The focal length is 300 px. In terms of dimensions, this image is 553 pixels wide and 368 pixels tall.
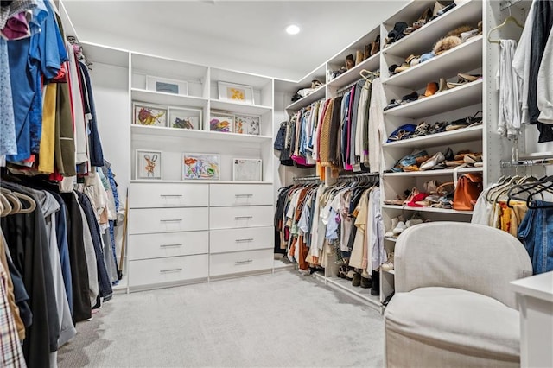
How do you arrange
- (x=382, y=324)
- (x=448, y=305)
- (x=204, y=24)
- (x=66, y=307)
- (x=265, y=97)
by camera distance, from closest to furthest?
(x=448, y=305)
(x=66, y=307)
(x=382, y=324)
(x=204, y=24)
(x=265, y=97)

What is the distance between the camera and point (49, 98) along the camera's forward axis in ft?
4.25

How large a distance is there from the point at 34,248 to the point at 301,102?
10.0ft

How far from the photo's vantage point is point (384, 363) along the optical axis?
1.28 meters

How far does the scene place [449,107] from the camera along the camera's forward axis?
2266 millimetres

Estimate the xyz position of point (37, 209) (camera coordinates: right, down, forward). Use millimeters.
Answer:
(-980, 105, 1222)

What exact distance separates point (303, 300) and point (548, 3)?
2481 millimetres

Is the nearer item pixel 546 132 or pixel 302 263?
pixel 546 132

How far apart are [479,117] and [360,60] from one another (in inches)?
48.1

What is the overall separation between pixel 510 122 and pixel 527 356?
1268mm

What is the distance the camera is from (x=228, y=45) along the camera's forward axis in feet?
11.3

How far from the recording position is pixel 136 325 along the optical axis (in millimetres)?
2164

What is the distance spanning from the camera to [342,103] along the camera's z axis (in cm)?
277

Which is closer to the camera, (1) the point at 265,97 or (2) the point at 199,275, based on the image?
(2) the point at 199,275

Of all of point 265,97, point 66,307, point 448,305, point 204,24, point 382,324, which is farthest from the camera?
point 265,97

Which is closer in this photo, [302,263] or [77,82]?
[77,82]

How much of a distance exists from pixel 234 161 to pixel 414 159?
207 centimetres

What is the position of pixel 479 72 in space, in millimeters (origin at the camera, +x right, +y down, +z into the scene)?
(1464, -802, 2152)

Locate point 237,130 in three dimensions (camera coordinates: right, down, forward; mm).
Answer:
(-487, -669, 3689)

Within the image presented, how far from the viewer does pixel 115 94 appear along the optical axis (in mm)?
3176

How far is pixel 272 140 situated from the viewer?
3.65m

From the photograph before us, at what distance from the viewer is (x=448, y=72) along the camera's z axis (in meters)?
2.25

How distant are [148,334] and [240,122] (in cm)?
252
